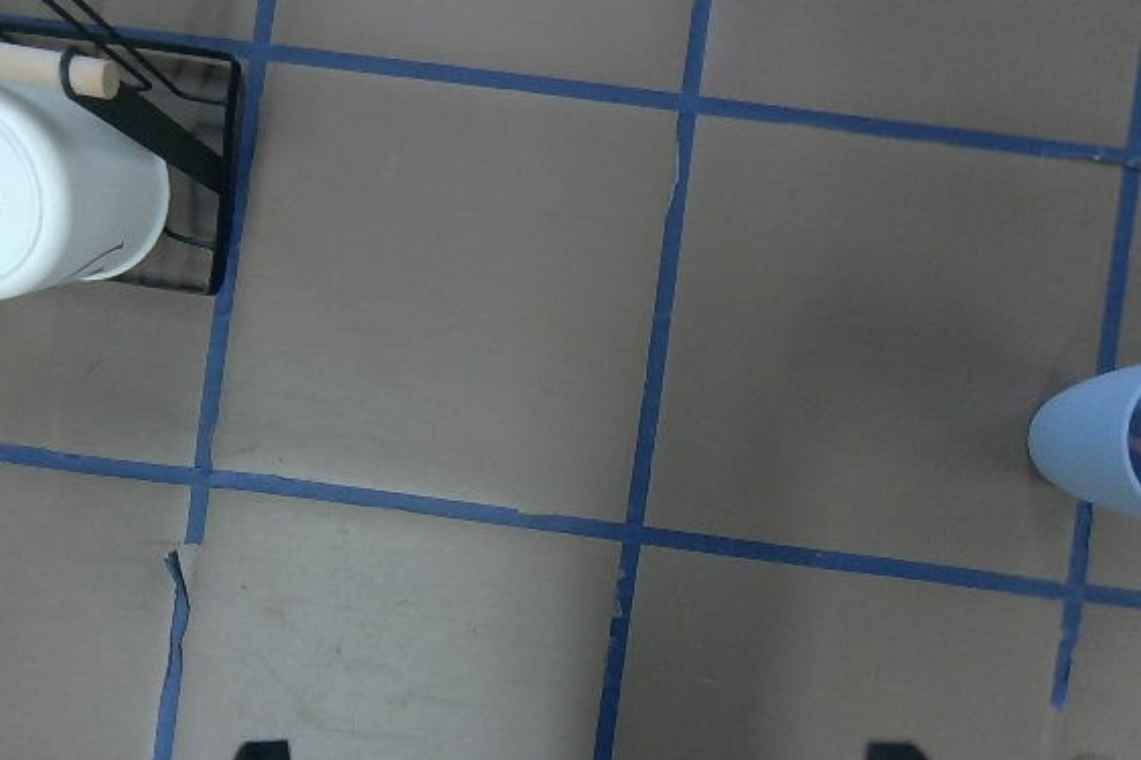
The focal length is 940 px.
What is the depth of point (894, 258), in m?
0.509
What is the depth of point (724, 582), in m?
0.511
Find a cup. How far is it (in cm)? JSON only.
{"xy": [1091, 442], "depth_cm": 43.5}
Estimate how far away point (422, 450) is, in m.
0.517
